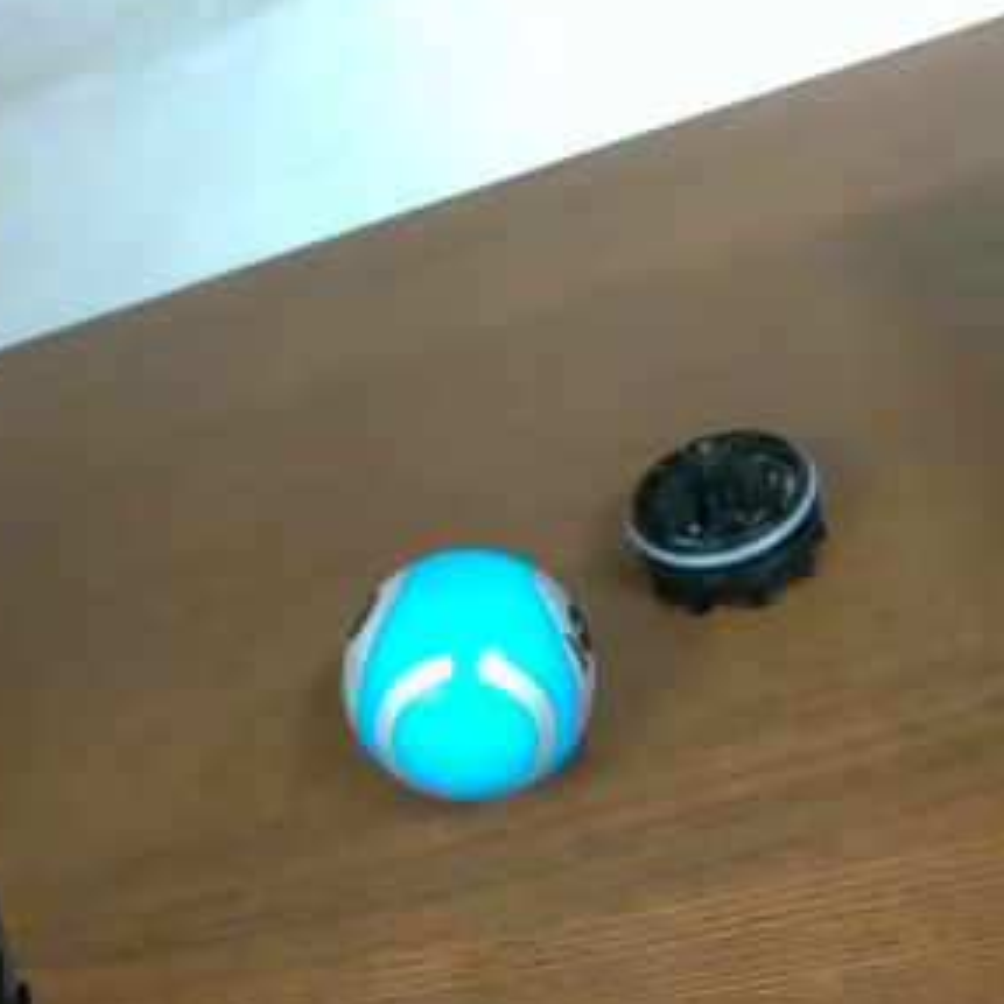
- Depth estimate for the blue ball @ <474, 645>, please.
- ~0.251 meters
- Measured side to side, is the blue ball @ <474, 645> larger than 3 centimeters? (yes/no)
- yes
